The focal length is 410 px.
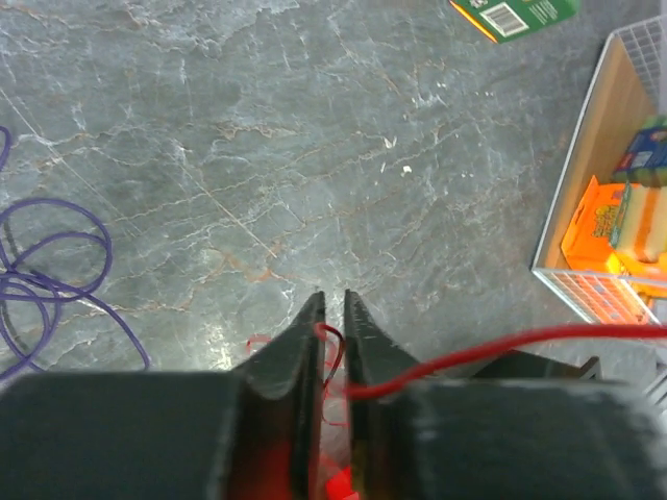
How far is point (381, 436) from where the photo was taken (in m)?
0.051

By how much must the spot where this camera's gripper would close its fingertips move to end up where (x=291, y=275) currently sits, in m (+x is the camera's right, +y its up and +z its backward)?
(-0.028, 0.004, -0.105)

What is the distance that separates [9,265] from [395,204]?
0.738 feet

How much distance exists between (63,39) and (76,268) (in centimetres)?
10.3

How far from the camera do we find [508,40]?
13.55 inches

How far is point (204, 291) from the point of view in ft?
0.735

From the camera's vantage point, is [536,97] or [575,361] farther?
[575,361]

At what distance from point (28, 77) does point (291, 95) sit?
0.128 m

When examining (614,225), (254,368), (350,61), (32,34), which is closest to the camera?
(254,368)

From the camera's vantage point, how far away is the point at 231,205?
0.229 meters

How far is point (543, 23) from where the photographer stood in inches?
12.40

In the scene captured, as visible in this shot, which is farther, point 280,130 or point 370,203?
point 370,203

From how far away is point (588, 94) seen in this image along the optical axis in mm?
445

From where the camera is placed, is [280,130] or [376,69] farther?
[376,69]

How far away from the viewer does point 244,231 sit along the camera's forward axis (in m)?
0.235

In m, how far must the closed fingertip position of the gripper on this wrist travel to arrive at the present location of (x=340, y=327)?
0.132

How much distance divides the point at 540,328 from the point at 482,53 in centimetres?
27.7

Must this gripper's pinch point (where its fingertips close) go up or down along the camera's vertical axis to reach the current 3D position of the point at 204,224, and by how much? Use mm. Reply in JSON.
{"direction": "up", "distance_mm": 34}

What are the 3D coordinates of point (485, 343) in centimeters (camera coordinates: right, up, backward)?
(13.3, -8.4, -37.2)

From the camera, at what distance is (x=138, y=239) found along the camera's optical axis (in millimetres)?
203

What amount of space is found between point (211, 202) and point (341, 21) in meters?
0.147

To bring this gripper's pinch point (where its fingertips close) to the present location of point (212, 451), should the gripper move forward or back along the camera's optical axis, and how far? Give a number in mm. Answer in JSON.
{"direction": "back", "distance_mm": 116}

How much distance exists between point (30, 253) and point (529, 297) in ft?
1.324

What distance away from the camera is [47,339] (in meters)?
0.184

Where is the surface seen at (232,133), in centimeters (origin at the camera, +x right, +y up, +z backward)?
(-6.0, 6.5, -22.7)

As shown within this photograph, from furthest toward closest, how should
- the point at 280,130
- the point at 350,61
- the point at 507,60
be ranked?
the point at 507,60 > the point at 350,61 > the point at 280,130

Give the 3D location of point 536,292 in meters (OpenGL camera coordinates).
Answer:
(0.200, -0.042, -0.415)
